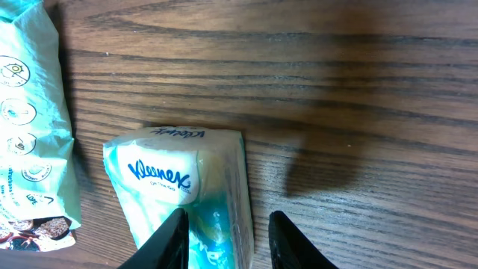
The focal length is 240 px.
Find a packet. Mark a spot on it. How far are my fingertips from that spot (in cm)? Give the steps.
Where the fingertips would meet: at (236, 222), depth ≈ 9.5 cm
Packet: at (175, 167), depth ≈ 8.6 cm
Forward = object depth − fingertip depth = 8.6 − 9.5 = -0.9 cm
Right of the fingertips ≈ -2.2 cm
Down from the fingertips ≈ -2.3 cm
Distance = √(forward² + right² + down²) = √((-0.9)² + (-2.2)² + (-2.3)²) = 3.3 cm
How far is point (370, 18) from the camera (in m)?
0.071
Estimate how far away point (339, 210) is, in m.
0.099
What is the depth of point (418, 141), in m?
0.079
